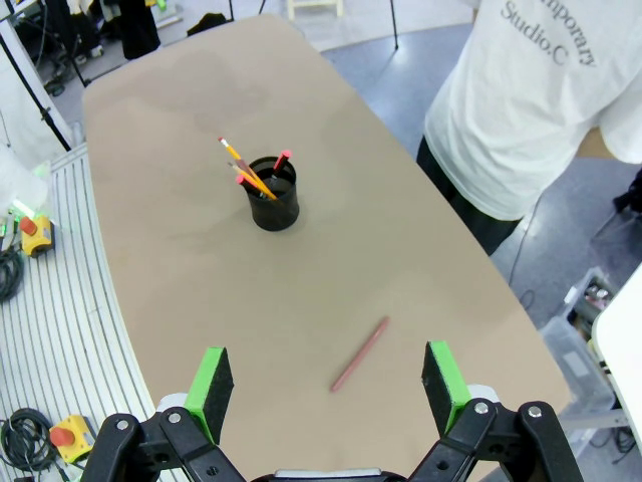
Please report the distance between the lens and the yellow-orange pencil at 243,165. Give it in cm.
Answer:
52.4
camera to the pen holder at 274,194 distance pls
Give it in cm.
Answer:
58.0
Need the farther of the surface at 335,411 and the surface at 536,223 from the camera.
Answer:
surface at 536,223
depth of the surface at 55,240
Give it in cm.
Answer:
74.6
